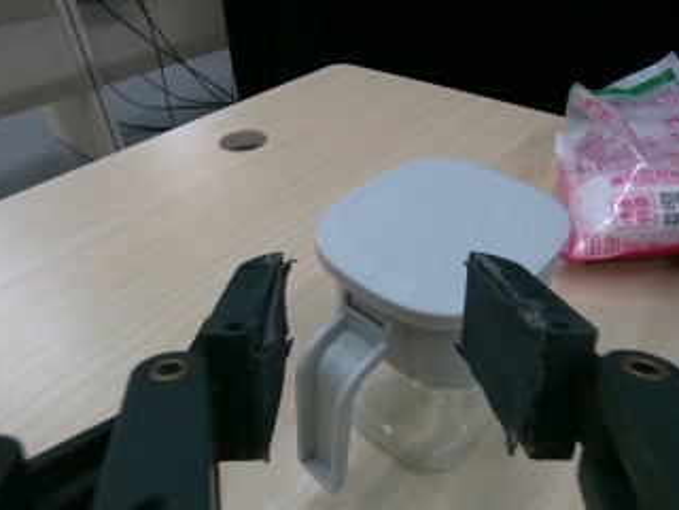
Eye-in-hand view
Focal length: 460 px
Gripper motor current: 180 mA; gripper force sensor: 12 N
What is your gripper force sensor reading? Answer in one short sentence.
My gripper force sensor reads 12 N.
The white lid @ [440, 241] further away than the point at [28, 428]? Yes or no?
no
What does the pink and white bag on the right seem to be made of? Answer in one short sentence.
It seems to be made of thin plastic.
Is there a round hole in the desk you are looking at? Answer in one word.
Yes
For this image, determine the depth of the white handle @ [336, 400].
0.150 m from the camera.
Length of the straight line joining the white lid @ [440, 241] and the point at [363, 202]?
Somewhere around 0.034 m.
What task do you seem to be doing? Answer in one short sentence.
I seem to be reaching to grasp a lidded container with a handle.
